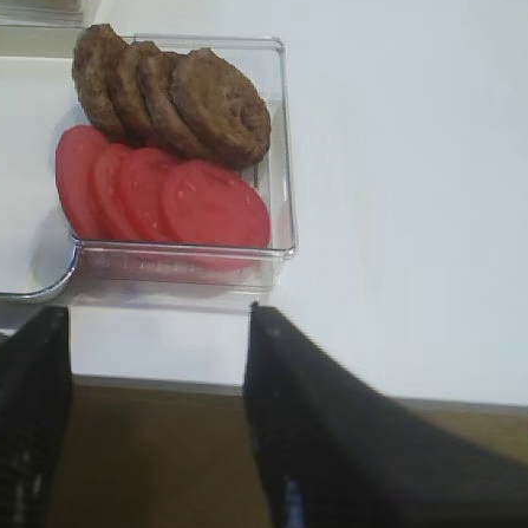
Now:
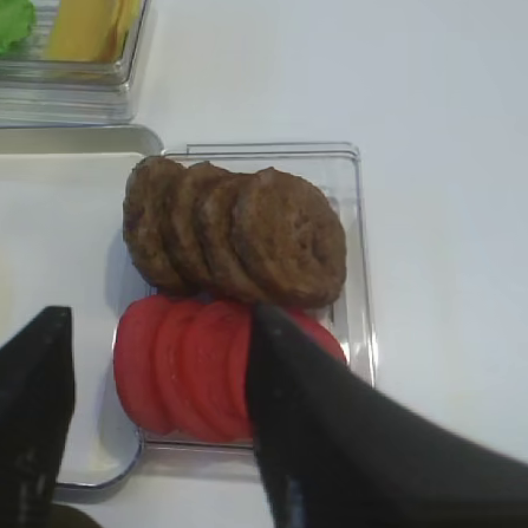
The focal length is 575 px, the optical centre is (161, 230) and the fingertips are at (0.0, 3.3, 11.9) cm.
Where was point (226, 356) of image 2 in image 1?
[159, 188]
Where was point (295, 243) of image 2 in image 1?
[227, 109]
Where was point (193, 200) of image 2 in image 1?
[137, 60]
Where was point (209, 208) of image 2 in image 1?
[152, 62]
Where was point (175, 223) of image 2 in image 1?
[120, 73]
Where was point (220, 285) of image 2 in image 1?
[158, 128]
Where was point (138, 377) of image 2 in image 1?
[77, 183]
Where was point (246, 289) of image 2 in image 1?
[181, 132]
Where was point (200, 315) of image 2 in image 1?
[138, 153]
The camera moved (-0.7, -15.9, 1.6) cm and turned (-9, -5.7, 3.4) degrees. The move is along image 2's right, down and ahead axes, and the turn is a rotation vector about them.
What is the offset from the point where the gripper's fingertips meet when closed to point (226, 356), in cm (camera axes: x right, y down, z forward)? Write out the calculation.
In image 1: (159, 188)
Lens distortion: small
Without the rotation = (159, 188) rotated by (9, 5.7, -3.4) degrees = (212, 93)
Parallax in y = 93 − 356 = -263 px
Pixels from centre = 93 − 230 = -137 px
Depth = (focal length × move down − pixels from centre × move ahead) ÷ parallax = (575 × (-15.9) − (-137) × 1.6) ÷ (-263) = (-9142.5 − (-219.2)) ÷ (-263) = -8923.3 ÷ (-263) = 33.9 cm
Right of the camera = (x − centre x) × depth ÷ focal length = (226 − 161) × 33.9 ÷ 575 = 3.8 cm
Down from the camera = (y − centre y) × depth ÷ focal length = (356 − 230) × 33.9 ÷ 575 = 7.4 cm
Offset = (right, down, depth) − fingertips = (3.8, 7.4, 33.9) − (0.0, 3.3, 11.9) = (3.8, 4.1, 22.0) cm
Between the fingers? no
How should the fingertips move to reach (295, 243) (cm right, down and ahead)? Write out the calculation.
In image 1: (227, 109)
Lens distortion: small
Without the rotation = (227, 109) rotated by (9, 5.7, -3.4) degrees = (280, 2)
Parallax in y = 2 − 243 = -241 px
Pixels from centre = 2 − 230 = -228 px
Depth = (focal length × move down − pixels from centre × move ahead) ÷ parallax = (575 × (-15.9) − (-228) × 1.6) ÷ (-241) = (-9142.5 − (-364.8)) ÷ (-241) = -8777.7 ÷ (-241) = 36.4 cm
Right of the camera = (x − centre x) × depth ÷ focal length = (295 − 161) × 36.4 ÷ 575 = 8.5 cm
Down from the camera = (y − centre y) × depth ÷ focal length = (243 − 230) × 36.4 ÷ 575 = 0.8 cm
Offset = (right, down, depth) − fingertips = (8.5, 0.8, 36.4) − (0.0, 3.3, 11.9) = (8.5, -2.5, 24.5) cm
Between the fingers? no
